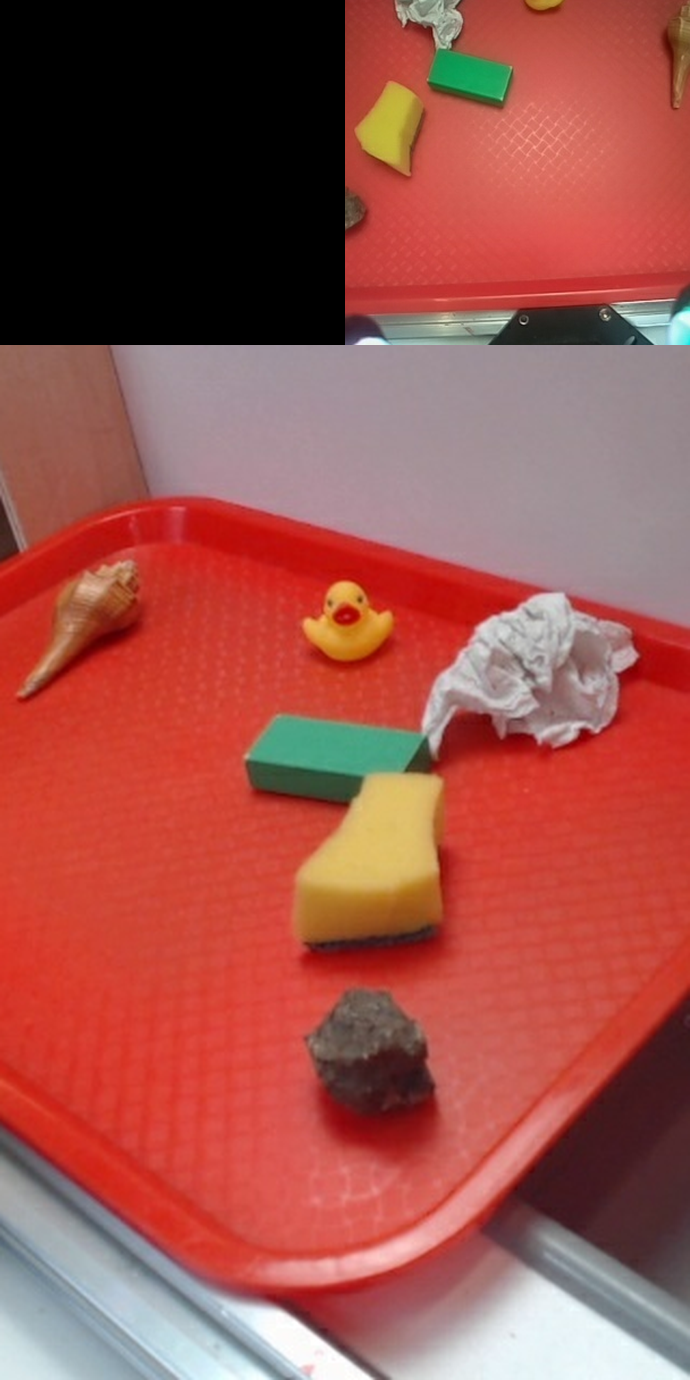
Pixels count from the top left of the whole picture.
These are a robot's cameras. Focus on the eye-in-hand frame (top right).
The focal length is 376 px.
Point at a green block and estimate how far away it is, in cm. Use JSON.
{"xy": [471, 78], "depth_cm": 28.8}
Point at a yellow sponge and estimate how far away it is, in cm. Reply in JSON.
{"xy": [391, 128], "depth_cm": 27.1}
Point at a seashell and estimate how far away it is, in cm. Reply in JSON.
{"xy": [687, 49], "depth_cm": 28.9}
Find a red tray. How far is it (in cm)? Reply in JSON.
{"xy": [534, 271], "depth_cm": 29.0}
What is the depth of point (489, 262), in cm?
28.9
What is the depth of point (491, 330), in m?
0.287
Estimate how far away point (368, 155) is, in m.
0.294
